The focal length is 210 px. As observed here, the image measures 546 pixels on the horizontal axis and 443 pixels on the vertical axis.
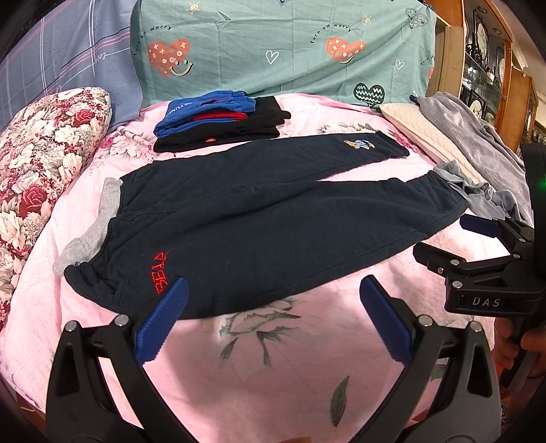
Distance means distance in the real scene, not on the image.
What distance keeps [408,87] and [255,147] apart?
82.9 centimetres

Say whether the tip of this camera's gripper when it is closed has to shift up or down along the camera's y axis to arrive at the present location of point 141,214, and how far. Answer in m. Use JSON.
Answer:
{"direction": "up", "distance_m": 0.038}

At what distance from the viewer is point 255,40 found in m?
0.487

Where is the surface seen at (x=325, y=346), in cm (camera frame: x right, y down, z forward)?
(4.2, 10.4, 14.1)

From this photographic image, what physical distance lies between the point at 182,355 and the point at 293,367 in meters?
0.088

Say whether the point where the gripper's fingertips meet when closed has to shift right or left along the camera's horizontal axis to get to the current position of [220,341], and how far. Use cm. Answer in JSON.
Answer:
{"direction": "left", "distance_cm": 4.1}

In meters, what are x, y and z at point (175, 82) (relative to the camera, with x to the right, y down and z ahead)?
(-0.324, -0.448, 0.542)

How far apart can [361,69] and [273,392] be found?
36.14 inches

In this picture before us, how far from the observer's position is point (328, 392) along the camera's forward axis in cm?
10.9

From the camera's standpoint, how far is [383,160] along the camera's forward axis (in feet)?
1.402

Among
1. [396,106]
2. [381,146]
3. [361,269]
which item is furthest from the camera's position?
[396,106]

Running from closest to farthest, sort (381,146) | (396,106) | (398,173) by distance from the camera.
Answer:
1. (398,173)
2. (381,146)
3. (396,106)

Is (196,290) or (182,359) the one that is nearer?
(182,359)

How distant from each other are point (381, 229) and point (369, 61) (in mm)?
746

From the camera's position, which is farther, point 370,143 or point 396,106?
point 396,106

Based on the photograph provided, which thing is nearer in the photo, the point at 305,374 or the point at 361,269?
the point at 305,374

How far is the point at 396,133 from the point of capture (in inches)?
23.10

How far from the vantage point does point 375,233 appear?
0.780ft

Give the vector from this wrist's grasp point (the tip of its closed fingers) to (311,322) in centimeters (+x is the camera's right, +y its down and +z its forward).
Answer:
(3.3, 5.5, 3.0)

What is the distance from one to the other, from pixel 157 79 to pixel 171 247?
65.0cm

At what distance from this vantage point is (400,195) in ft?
1.005

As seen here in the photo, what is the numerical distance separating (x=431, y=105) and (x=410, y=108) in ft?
0.301

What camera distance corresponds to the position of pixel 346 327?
0.505 ft

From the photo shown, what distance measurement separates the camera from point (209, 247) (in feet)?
0.696

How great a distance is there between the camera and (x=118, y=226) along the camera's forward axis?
21.8 centimetres

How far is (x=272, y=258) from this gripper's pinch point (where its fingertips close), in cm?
7.6

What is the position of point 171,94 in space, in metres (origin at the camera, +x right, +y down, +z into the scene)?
(-0.348, -0.421, 0.574)
